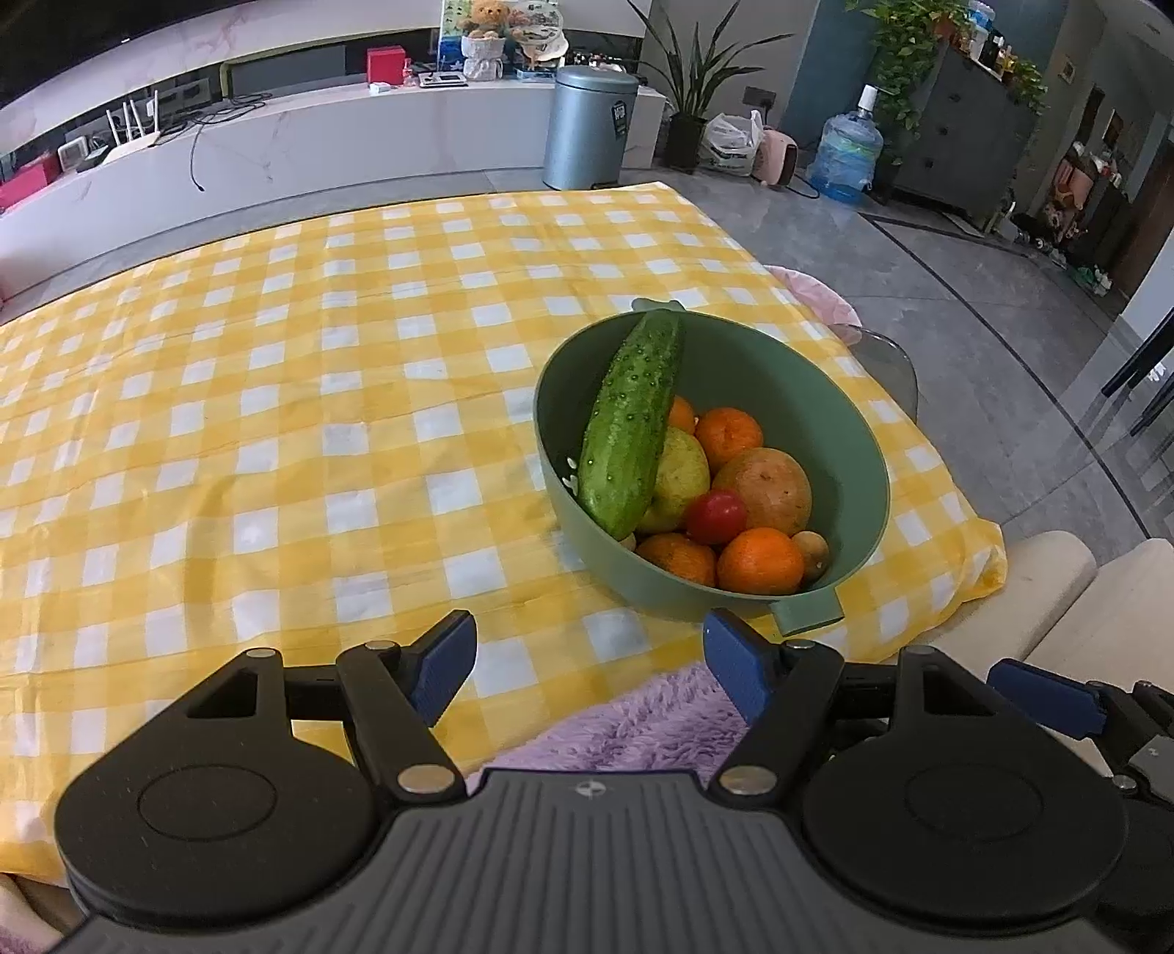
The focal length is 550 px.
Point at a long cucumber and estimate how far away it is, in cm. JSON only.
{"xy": [632, 434], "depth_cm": 23.0}
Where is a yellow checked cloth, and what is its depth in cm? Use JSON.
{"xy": [294, 412], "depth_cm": 33.7}
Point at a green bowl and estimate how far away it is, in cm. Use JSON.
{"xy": [859, 441], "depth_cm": 27.2}
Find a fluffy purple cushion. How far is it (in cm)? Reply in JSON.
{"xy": [624, 727], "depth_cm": 19.3}
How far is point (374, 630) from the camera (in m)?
0.26
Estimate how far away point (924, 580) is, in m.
0.30
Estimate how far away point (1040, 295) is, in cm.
211.8
